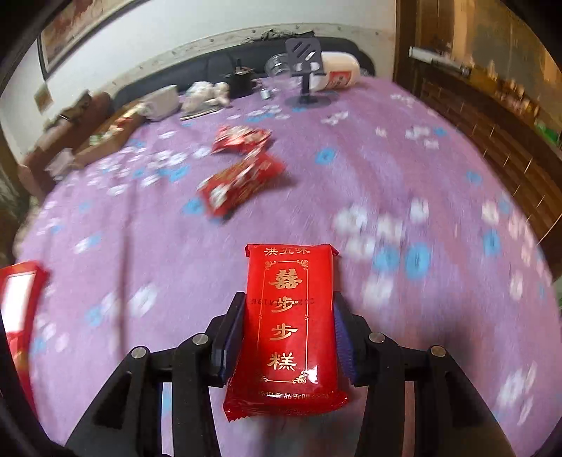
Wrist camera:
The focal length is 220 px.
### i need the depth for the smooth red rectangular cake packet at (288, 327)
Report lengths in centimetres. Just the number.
10.1

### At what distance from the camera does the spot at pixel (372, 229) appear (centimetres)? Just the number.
15.1

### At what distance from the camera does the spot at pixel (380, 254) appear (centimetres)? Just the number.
13.9

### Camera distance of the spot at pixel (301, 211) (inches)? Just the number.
6.6

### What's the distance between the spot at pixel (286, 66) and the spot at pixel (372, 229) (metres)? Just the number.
0.404

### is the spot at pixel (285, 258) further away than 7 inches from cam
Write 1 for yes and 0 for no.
0

